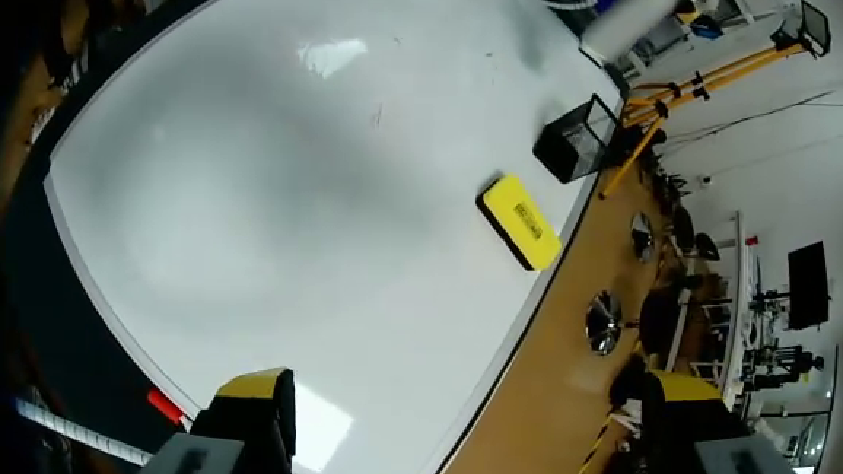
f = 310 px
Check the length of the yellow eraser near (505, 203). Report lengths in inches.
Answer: Approx. 4.4 in
